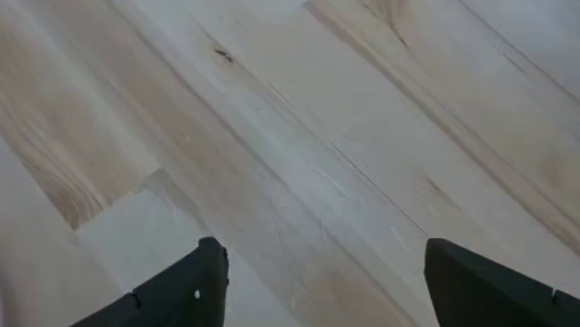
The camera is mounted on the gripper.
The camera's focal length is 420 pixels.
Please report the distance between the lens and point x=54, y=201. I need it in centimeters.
17.1 cm
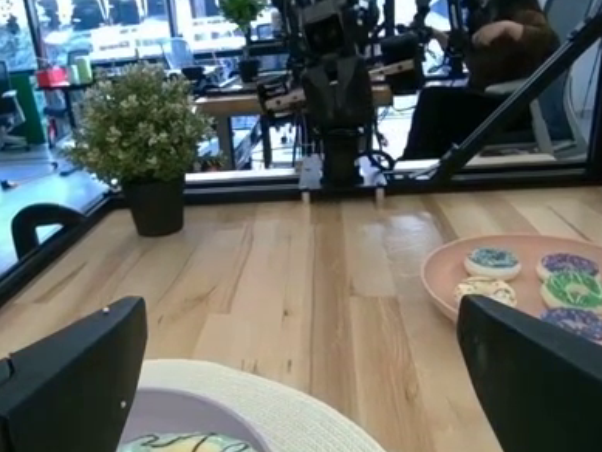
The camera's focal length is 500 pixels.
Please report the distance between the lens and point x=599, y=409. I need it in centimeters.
7.1 cm
